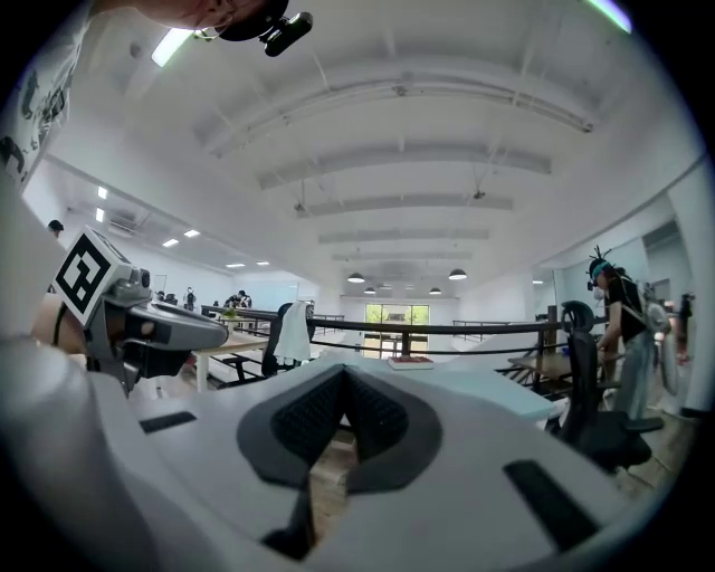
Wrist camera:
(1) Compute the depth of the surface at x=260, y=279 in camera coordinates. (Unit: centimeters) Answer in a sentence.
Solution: The estimated depth of the surface at x=260, y=279 from the camera is 574.6 centimeters.
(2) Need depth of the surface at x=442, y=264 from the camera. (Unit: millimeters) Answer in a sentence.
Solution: The surface at x=442, y=264 is at a depth of 6385 millimeters.
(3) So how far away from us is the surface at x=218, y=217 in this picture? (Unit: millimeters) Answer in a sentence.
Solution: The surface at x=218, y=217 appears at a camera distance of 2598 millimeters.
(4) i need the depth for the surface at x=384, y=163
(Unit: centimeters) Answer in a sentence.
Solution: The estimated depth of the surface at x=384, y=163 from the camera is 245.1 centimeters.
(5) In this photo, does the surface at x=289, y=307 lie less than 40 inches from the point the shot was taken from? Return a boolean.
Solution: False
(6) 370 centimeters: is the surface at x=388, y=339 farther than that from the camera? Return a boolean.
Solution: True
